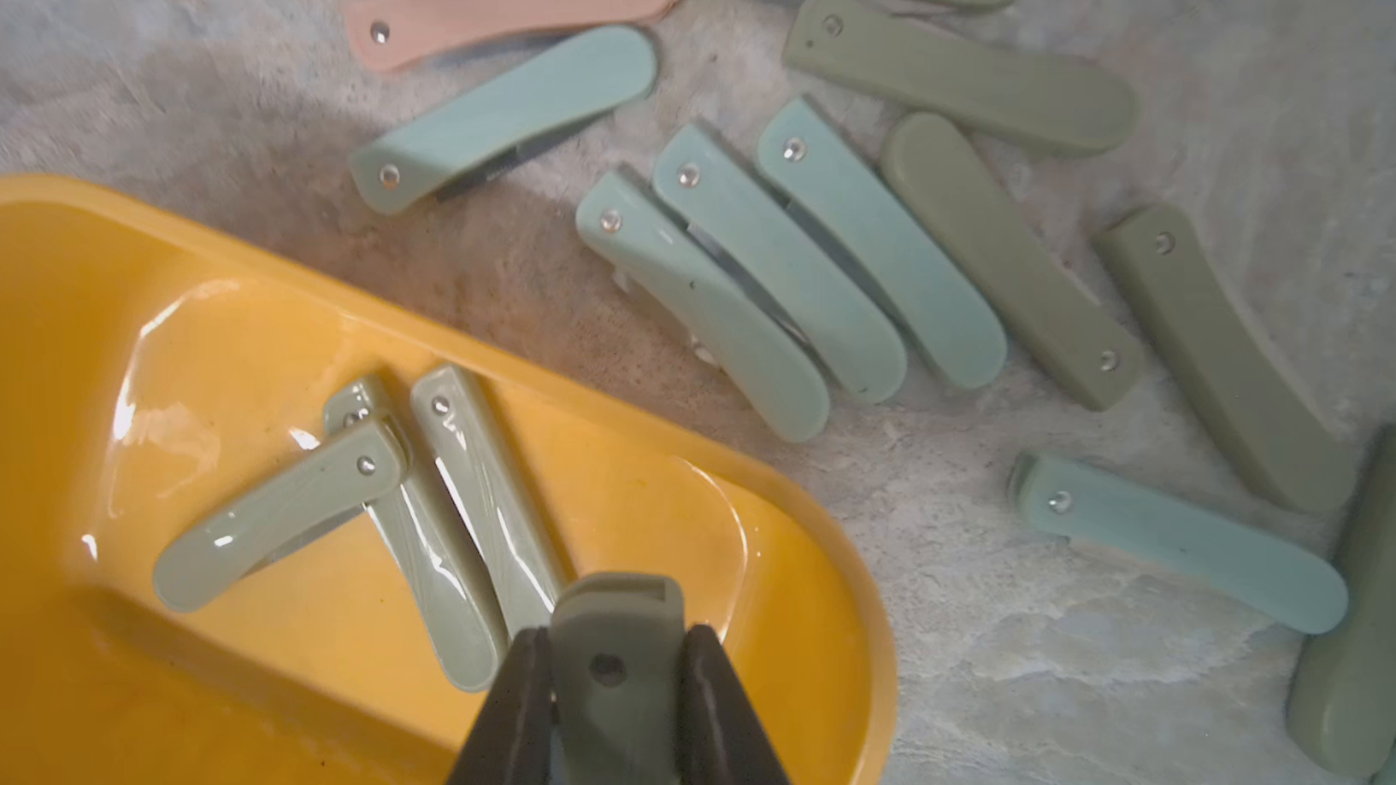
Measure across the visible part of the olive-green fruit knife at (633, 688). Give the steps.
Actual size ≈ 1.7 cm
Edges: (554, 688), (678, 688)
Apparent size = 678 - 554 = 124 px
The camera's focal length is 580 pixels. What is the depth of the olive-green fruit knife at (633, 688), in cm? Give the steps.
Depth = focal length × actual size / apparent size = 580 × 1.7 / 124 = 8.0 cm
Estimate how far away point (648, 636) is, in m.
0.081
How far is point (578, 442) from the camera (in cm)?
18.7
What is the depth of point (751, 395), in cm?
17.6
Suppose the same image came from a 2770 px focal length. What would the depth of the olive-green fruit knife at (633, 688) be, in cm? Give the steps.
Depth = focal length × actual size / apparent size = 2770 × 1.7 / 124 = 38.0 cm
